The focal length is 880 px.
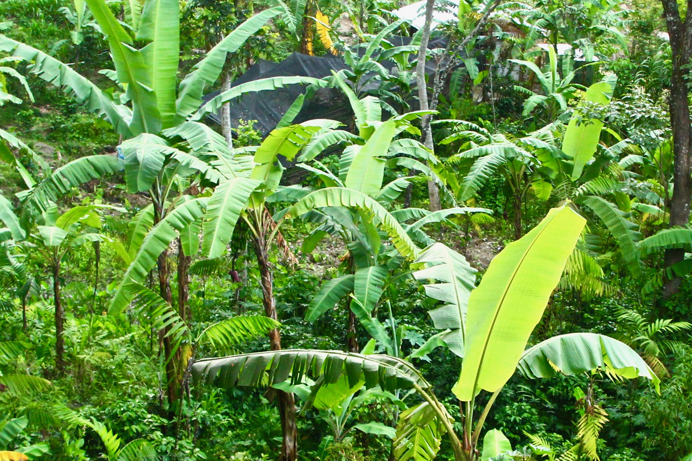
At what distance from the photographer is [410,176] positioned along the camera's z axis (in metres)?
10.4

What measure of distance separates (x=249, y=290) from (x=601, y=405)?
344 cm

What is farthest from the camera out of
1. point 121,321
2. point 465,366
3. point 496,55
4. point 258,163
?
point 496,55

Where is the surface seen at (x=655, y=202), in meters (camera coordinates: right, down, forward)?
(3.44, -0.31, 9.44)

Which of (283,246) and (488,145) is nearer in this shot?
(283,246)

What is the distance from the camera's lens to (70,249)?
8060mm

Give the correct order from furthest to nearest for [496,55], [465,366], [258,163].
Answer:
[496,55] > [258,163] > [465,366]

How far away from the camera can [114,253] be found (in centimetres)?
941

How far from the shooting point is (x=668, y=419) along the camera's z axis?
7007 millimetres

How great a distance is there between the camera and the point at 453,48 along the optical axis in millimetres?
12556

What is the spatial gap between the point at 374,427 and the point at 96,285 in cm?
402

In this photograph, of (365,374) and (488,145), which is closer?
(365,374)

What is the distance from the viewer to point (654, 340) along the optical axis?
26.7ft

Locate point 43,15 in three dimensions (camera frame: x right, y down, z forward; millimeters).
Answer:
(-5413, -3868, 16994)

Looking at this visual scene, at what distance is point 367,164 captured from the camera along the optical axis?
7.01m

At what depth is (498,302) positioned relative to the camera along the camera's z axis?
411cm

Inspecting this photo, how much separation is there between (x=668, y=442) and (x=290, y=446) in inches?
125

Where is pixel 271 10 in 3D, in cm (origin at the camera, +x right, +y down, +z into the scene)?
(-64, -199, 827)

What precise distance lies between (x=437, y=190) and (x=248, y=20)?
2.97 m

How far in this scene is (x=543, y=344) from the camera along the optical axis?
15.4 ft

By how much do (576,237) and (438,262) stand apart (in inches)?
56.0

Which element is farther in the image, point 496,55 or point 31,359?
point 496,55

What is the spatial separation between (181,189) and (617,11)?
11.2m
